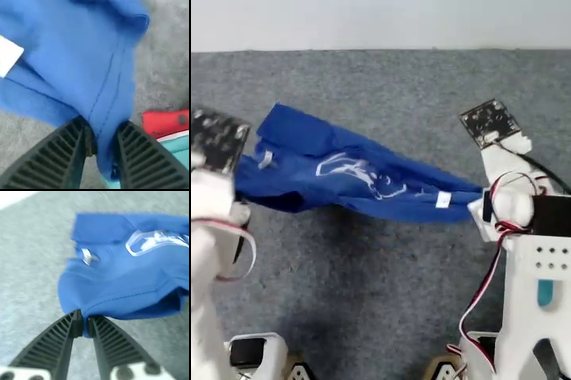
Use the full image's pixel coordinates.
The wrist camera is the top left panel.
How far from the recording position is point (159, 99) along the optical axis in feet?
0.866

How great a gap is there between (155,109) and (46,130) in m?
0.100

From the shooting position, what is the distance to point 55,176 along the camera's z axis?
96mm

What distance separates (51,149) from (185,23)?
198 mm

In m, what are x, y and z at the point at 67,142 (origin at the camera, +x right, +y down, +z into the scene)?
(-0.010, 0.019, 0.114)

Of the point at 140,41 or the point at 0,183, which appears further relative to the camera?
the point at 140,41

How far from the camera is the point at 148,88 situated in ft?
0.859

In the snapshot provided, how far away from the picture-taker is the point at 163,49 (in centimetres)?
25.8

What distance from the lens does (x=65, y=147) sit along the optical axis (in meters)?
0.113

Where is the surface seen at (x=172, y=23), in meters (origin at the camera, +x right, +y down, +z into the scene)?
(0.071, -0.066, 0.256)

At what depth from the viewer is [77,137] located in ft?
0.400

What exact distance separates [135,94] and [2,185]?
0.187 metres

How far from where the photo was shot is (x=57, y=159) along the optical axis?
4.08 inches

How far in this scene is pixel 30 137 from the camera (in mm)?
258
